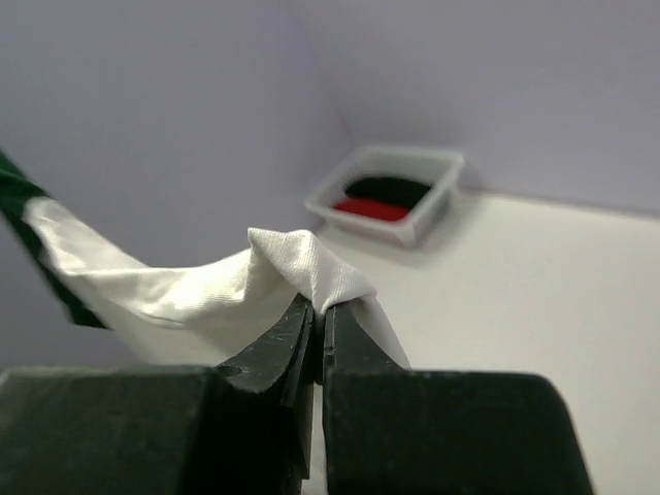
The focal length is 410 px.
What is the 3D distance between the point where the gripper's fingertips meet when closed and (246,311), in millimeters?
37

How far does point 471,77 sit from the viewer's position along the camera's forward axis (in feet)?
2.480

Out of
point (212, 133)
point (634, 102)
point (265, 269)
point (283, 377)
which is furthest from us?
point (212, 133)

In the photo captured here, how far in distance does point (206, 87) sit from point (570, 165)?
749 mm

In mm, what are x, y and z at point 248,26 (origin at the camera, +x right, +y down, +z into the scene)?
(-201, -486, 891)

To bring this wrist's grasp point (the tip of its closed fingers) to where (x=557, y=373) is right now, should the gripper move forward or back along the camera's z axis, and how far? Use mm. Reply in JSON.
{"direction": "forward", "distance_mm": 435}

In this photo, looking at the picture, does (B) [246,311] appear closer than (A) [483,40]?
Yes

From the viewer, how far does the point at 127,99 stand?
0.765m

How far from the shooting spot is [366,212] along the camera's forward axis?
0.965 meters

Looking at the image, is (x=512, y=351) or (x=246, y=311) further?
(x=512, y=351)

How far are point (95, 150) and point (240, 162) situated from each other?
30.4 centimetres

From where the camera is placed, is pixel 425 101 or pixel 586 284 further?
pixel 425 101

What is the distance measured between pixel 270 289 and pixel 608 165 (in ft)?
2.477

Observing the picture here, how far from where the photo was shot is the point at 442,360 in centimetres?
67.8

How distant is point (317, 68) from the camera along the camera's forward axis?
1.031 m

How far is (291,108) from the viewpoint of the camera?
1.015 meters

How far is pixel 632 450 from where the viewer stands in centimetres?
48.4

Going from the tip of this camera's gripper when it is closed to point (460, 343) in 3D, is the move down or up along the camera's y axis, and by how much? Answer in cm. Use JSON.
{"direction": "down", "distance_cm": 14.9}

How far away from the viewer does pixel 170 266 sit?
892 mm

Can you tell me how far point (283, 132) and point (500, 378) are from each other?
103.5cm

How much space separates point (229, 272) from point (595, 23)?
0.653 m

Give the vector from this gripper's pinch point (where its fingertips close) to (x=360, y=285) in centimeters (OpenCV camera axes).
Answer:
(1.3, -0.5, -0.9)

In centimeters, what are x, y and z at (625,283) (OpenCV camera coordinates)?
(45.9, 6.0, 64.1)

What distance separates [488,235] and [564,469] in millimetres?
869

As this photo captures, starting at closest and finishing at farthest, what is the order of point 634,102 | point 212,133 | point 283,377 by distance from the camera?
1. point 283,377
2. point 634,102
3. point 212,133

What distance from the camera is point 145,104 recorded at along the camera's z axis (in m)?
0.788

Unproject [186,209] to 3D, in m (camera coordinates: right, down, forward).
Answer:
(-0.335, -0.078, 0.888)
